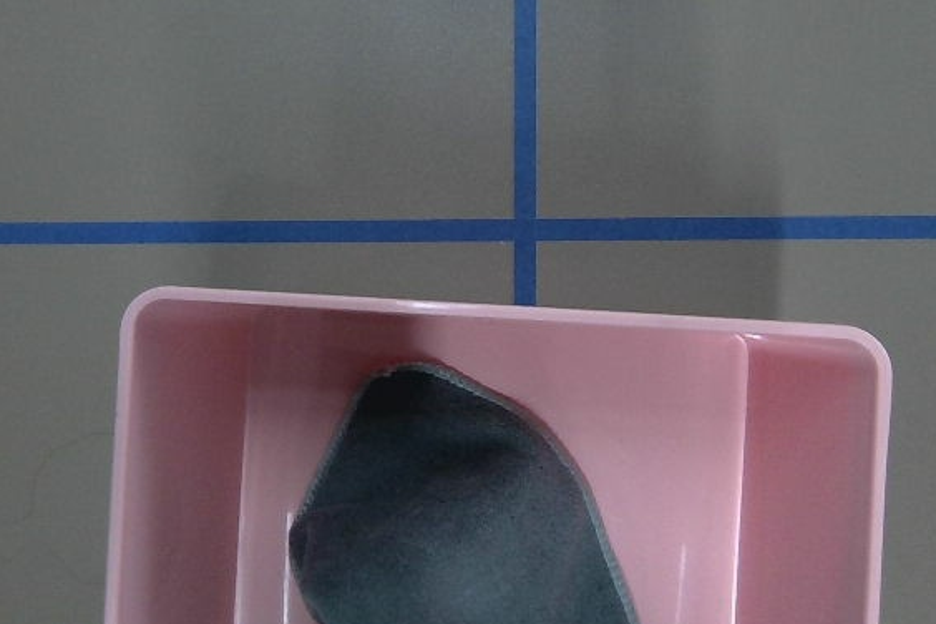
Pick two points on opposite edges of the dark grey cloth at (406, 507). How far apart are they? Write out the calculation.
Actual size ≈ 12.9 cm
Endpoints: (302, 507), (594, 507)
Size in the image = 594 − 302 = 292 px
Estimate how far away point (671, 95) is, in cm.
34.3
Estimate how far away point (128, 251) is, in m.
0.360
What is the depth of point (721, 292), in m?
0.341
